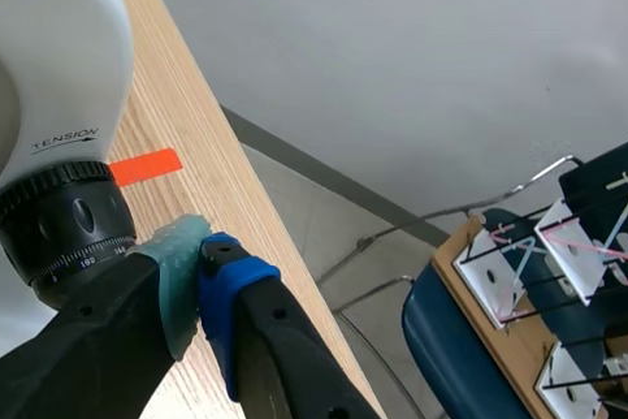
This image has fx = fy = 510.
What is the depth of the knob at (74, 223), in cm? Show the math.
Physical size ≈ 5.5 cm
Edges: (9, 260), (124, 196)
Size in the image = √((124 − 9)² + (260 − 196)²) = 132 px
Depth = focal length × physical size ÷ size in the image = 510 × 5.5 ÷ 132 = 21.2 cm
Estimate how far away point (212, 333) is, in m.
0.114
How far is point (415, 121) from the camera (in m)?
1.233
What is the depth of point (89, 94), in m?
0.176
